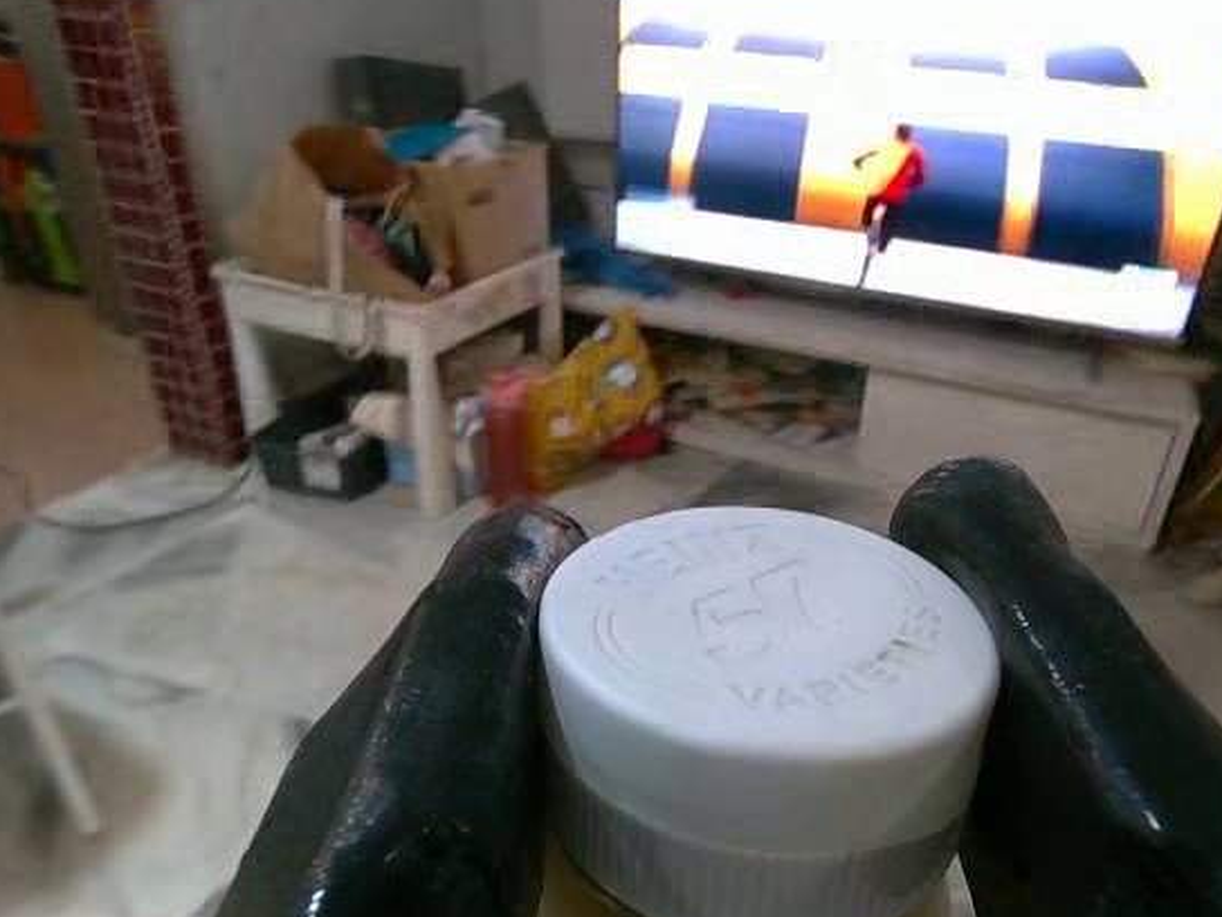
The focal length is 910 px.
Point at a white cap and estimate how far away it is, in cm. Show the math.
Position in the image: (773, 682)
Opposite edges: (551, 728), (982, 728)
Apparent size = 982 - 551 = 431 px
Physical size ≈ 3.1 cm
Distance = focal length * physical size / apparent size = 910 * 3.1 / 431 = 6.5 cm
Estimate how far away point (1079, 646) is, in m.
0.065
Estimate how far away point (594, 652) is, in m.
0.066
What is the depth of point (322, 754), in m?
0.062
